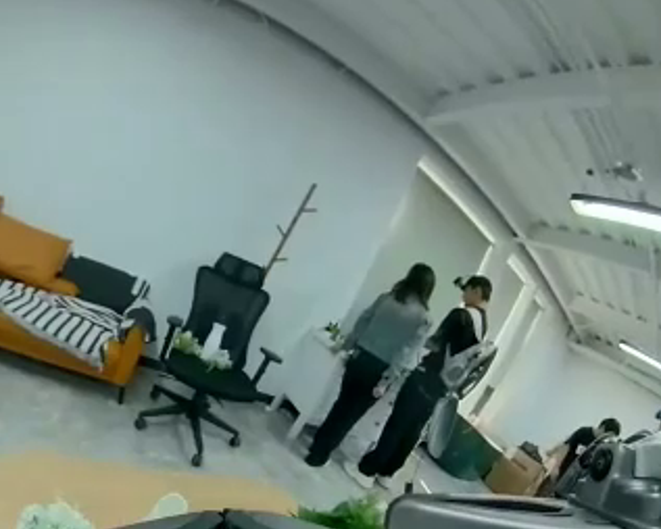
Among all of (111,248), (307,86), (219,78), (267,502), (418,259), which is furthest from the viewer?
(418,259)

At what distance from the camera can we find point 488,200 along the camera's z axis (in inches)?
132.35

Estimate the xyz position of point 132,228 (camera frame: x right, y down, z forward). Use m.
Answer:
(-1.256, -0.304, 1.837)

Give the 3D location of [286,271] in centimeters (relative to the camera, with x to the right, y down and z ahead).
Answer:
(-32.3, 4.9, 241.8)

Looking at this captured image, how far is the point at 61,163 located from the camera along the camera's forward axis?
156.3 cm

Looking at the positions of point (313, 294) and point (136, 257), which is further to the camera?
point (313, 294)

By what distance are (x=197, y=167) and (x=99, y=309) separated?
1.135 m

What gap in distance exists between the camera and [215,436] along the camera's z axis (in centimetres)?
162.3

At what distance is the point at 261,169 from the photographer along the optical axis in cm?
223.8

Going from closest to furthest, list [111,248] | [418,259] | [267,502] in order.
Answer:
1. [267,502]
2. [111,248]
3. [418,259]

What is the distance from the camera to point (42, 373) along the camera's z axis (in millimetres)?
1185

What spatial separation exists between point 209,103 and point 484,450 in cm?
436.7

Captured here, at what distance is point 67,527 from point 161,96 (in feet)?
7.599

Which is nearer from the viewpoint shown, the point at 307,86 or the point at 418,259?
the point at 307,86

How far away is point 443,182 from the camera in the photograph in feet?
10.244

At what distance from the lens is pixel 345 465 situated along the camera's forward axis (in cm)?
214.4

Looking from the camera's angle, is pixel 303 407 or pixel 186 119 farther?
pixel 303 407

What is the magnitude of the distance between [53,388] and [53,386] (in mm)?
23

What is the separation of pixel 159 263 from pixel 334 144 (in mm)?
1558

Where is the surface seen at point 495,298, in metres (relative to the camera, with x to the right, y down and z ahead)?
(2.017, 0.336, 3.940)

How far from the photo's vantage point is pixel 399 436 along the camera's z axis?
2.119 metres

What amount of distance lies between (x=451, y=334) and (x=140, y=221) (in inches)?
87.74

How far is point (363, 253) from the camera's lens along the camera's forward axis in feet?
9.012
